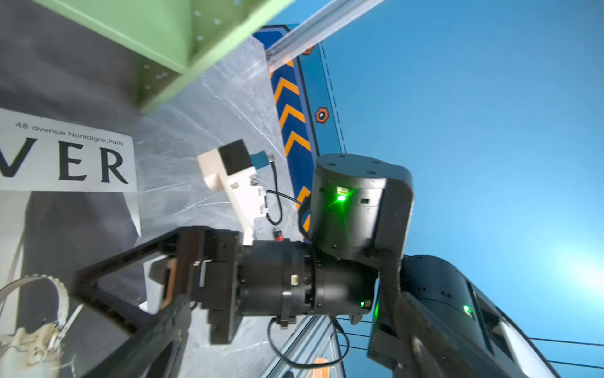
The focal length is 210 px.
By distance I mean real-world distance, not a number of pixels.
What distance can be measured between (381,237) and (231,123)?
1.269 feet

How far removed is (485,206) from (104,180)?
0.652 m

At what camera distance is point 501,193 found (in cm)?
42.3

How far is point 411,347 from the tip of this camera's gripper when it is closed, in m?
0.050

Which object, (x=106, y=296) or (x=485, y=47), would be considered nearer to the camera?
(x=106, y=296)

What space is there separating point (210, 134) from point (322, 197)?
1.042ft

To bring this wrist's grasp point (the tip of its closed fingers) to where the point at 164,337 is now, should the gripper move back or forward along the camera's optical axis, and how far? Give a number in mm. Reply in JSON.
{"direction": "back", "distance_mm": 22}

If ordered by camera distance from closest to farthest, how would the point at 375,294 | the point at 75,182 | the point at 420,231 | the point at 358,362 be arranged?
the point at 375,294 → the point at 75,182 → the point at 420,231 → the point at 358,362

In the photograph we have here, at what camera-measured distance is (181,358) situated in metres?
0.085

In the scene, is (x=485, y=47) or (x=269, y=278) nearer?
(x=269, y=278)

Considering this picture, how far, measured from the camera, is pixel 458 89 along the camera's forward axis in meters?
0.450

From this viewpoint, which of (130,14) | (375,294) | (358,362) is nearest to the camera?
(375,294)

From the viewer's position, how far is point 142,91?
0.295m

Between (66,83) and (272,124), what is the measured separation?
1.279ft

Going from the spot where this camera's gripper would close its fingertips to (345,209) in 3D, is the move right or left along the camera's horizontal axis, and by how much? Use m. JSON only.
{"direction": "right", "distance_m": 0.034}

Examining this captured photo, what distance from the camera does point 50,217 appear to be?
209 millimetres

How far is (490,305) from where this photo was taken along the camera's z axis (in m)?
0.158

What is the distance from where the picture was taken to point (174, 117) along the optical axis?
338mm

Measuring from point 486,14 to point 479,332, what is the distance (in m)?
0.564

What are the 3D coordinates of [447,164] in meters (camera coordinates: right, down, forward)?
(0.340, -0.043, 0.469)

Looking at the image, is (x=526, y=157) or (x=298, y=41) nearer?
(x=526, y=157)

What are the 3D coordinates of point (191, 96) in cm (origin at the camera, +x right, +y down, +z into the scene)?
(-18.1, -14.6, 37.4)

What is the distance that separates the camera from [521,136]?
40.1cm

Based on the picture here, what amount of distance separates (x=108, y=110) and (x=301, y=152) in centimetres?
46.1

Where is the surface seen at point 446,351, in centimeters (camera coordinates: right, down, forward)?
(4.9, 5.0, 6.8)

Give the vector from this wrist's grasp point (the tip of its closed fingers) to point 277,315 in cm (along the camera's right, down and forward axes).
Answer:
(-1.3, 4.6, 7.4)

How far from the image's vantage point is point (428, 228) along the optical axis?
0.494m
